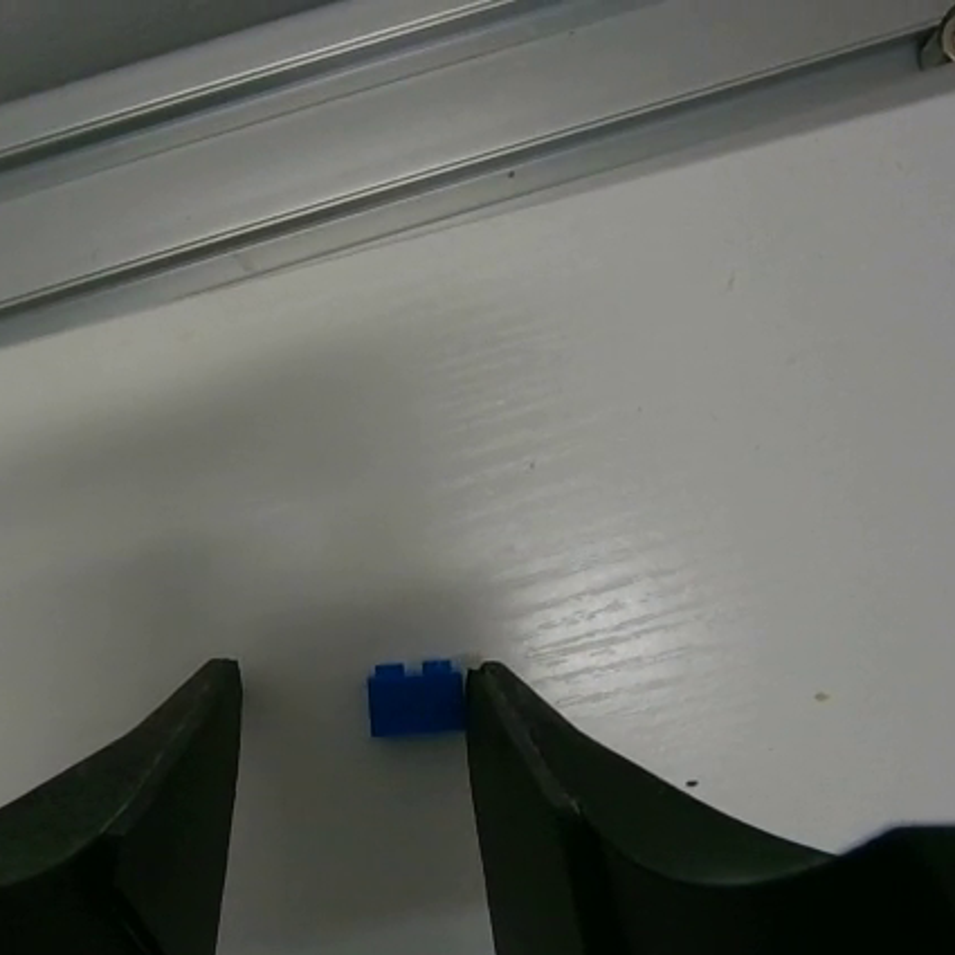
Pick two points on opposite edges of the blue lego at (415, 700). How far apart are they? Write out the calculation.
Real size ≈ 1.0 cm
Edge pixels: (413, 670), (419, 733)
Size in the image = √((419 − 413)² + (733 − 670)²) = 63 px
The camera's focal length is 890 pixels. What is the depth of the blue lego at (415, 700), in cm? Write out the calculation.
Distance = focal length × real size / size in the image = 890 × 1.0 / 63 = 14.1 cm
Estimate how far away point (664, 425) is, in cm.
15.4
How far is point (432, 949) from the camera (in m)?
0.150
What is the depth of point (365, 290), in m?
0.155
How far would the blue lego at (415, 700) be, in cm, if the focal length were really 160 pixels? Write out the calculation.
Distance = focal length × real size / size in the image = 160 × 1.0 / 63 = 2.5 cm
